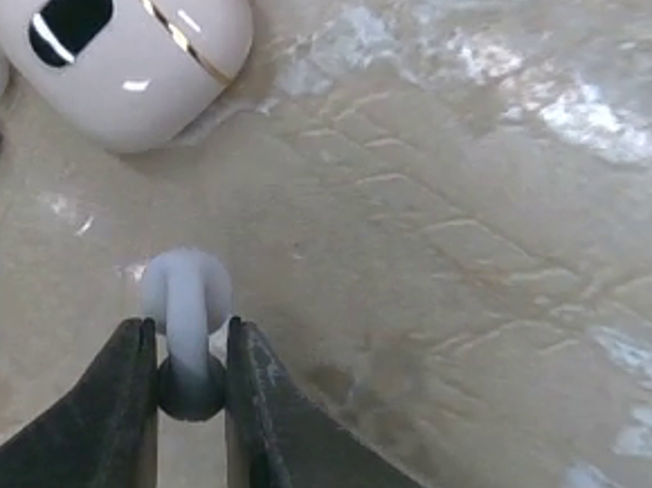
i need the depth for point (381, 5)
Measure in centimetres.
It's 17.8 centimetres away.
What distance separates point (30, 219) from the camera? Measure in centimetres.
About 19.0 centimetres from the camera.
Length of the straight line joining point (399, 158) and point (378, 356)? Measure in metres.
~0.040 metres
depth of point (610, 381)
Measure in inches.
Its depth is about 6.9 inches.
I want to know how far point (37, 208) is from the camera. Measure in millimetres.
Approximately 190 millimetres.
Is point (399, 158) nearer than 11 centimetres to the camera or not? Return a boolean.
False
